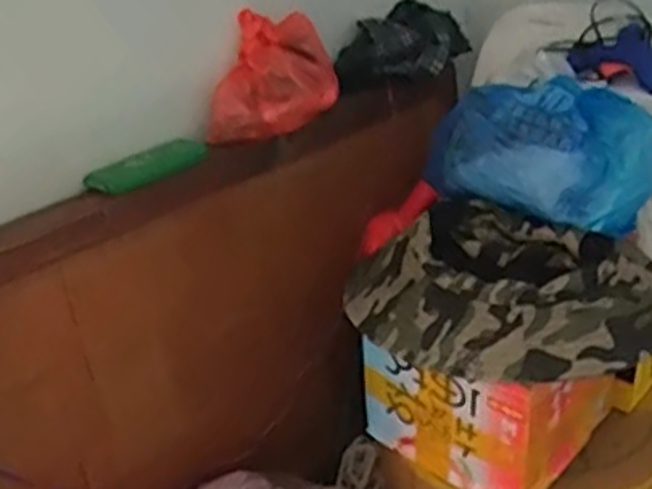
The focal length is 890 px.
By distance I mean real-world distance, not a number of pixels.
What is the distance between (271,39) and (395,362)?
1.415ft

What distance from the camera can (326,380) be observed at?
1.258 m

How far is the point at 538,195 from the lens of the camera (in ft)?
3.224

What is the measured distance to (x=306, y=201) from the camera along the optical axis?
117.0cm

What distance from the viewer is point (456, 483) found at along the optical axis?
103.3 cm

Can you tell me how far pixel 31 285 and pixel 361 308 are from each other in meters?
0.356

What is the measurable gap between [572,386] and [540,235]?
0.567 ft

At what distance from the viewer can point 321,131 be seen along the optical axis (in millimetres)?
1169

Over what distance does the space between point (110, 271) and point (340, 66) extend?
0.439 meters

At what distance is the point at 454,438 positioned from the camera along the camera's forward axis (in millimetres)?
996

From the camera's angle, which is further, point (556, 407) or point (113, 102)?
point (113, 102)

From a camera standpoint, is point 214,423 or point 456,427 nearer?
point 456,427

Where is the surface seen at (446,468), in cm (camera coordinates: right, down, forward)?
(14.1, 26.2, 103.3)

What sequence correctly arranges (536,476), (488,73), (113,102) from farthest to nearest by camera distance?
(488,73), (113,102), (536,476)

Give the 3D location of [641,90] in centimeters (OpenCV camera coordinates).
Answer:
(39.4, -19.2, 112.0)

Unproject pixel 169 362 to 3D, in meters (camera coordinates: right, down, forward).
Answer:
(-0.188, 0.143, 1.078)

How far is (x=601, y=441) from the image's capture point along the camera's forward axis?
1.094 m

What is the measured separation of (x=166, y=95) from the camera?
1.164 metres

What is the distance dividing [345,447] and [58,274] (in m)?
0.553

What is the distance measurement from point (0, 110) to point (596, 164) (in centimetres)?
64.3

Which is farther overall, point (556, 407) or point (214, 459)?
point (214, 459)

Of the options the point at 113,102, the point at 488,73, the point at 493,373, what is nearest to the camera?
the point at 493,373

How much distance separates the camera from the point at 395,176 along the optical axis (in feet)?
4.117
